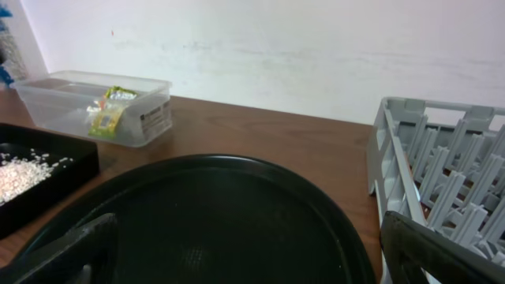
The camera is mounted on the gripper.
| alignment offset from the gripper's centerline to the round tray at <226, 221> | Left 3.1 centimeters; down 15.8 centimeters |
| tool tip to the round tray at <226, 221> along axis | 18.2 centimeters |
